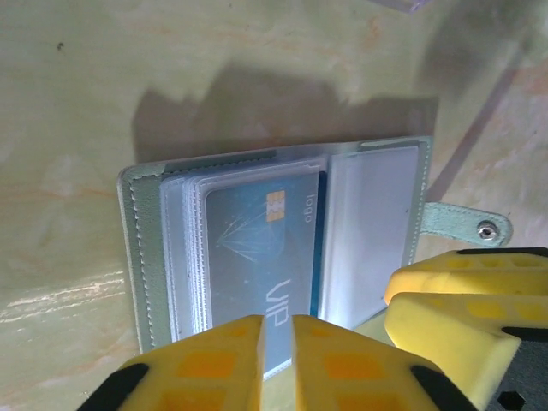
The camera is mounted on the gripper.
Operator: Please identify which of the blue VIP card located at (261,223) and the grey-green stitched holder located at (373,226) is closest to the gripper fingertips. Answer in a sentence.
Robot: Out of the blue VIP card located at (261,223) and the grey-green stitched holder located at (373,226), the TCP is closer to the blue VIP card.
Operator: Looking down the gripper's axis, how far ahead of the tips is the small strap located at (478,227)? Answer in a sentence.
Robot: The approach depth from the fingertips to the small strap located at (478,227) is about 3.6 inches.
Operator: For alignment with the small strap located at (478,227), what lateral step should the arm take? Answer in a sentence.
Robot: I need to move sideways to line up with the small strap located at (478,227), and the move is 4.4 inches to the right.
